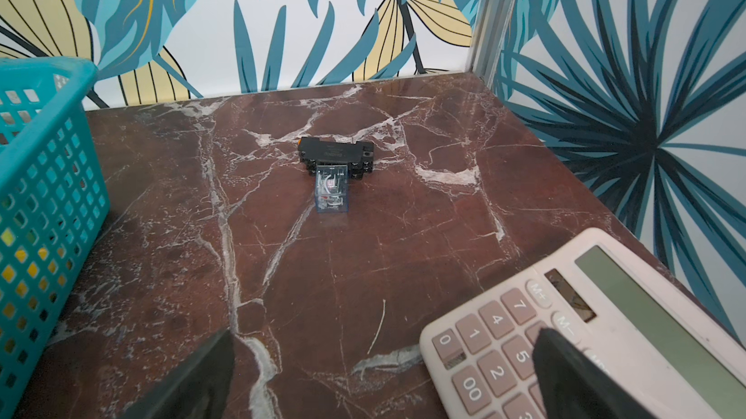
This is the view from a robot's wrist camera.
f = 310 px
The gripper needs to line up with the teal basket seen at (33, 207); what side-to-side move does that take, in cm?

19.5 cm left

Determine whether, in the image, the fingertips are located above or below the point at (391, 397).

above

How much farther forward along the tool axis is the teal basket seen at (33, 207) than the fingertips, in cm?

approximately 7.8 cm

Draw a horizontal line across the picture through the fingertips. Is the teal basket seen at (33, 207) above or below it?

above

